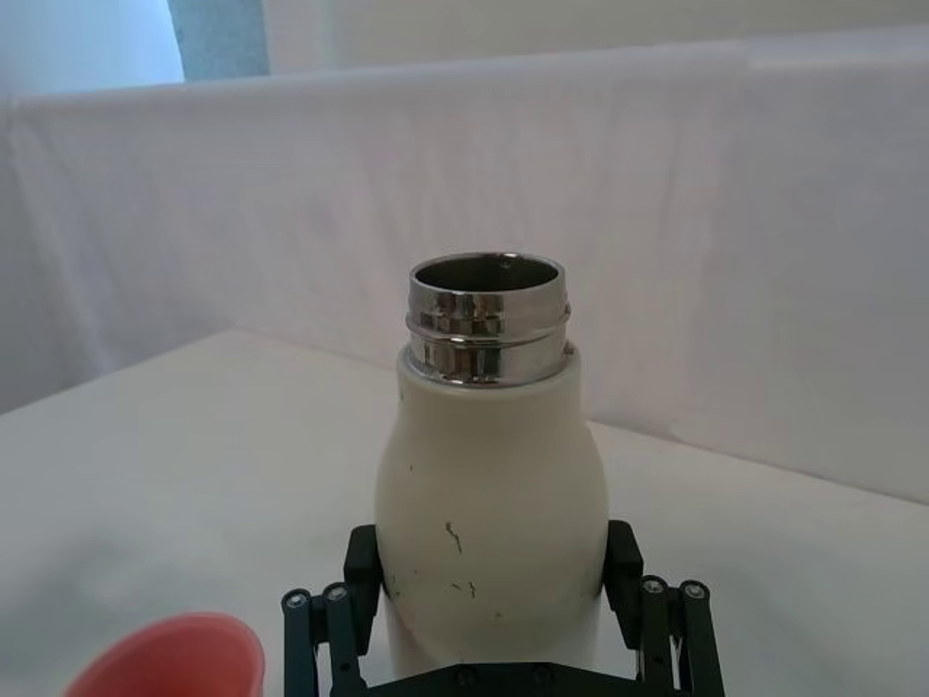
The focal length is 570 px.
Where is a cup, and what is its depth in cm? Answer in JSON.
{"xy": [198, 654], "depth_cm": 22.3}
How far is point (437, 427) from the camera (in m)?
0.13
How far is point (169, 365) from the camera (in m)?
0.69
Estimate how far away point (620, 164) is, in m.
0.41
